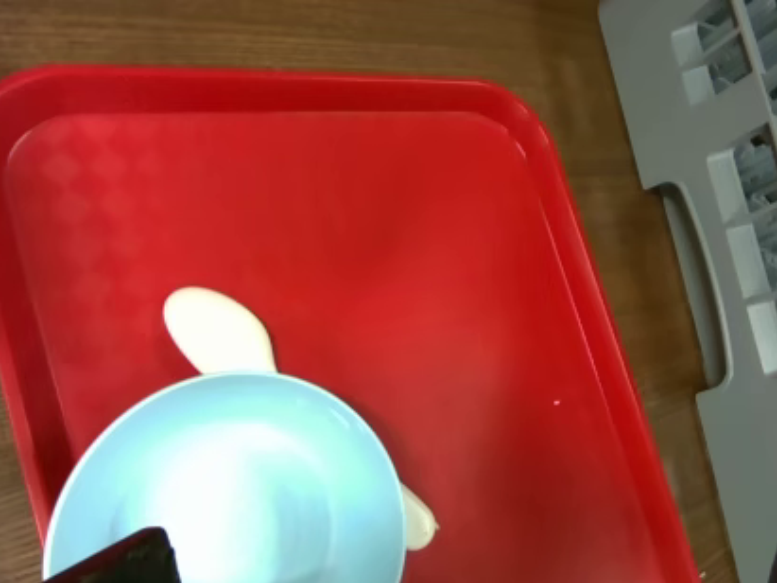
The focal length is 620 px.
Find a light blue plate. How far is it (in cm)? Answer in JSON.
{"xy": [241, 462], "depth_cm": 25.1}
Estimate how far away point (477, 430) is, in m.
0.326
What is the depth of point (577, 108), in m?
0.435
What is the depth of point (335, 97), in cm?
32.1
